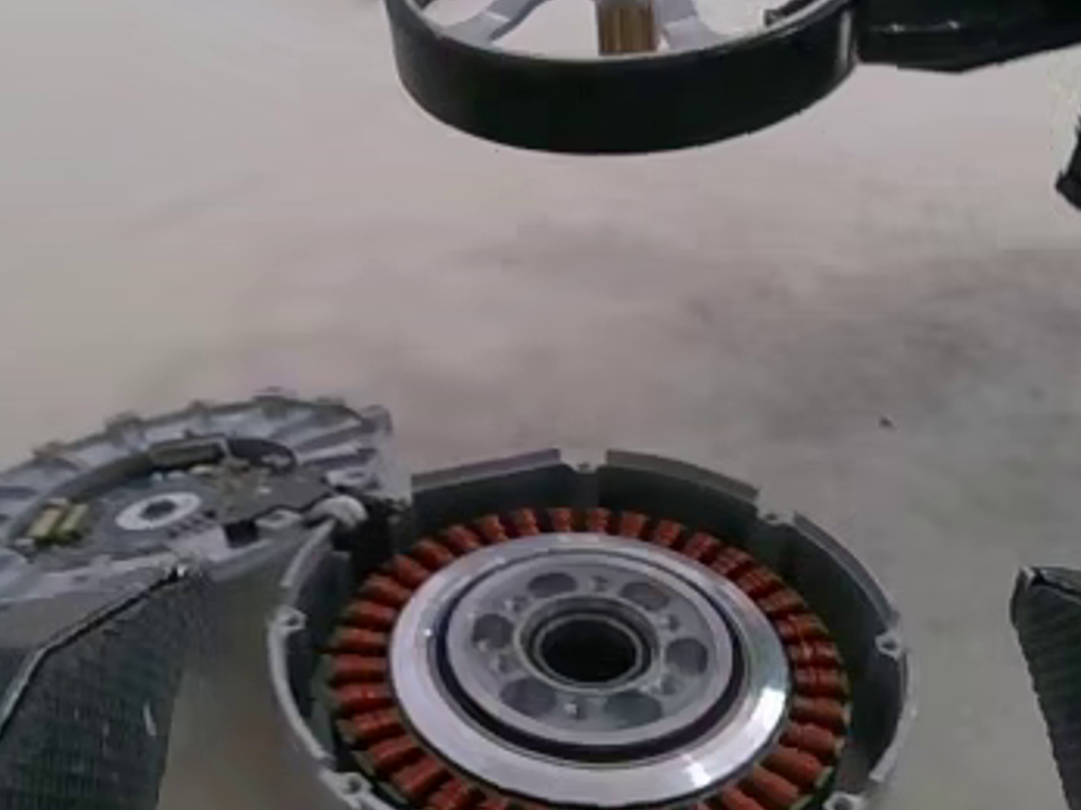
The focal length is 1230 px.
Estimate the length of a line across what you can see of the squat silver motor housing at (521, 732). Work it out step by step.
Physical span ≈ 8.7 cm
Endpoints: (295, 778), (906, 655)
Span in pixels = √((906 − 295)² + (778 − 655)²) = 623 px
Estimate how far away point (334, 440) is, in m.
0.217
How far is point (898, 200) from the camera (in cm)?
37.7
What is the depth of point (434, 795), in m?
0.151
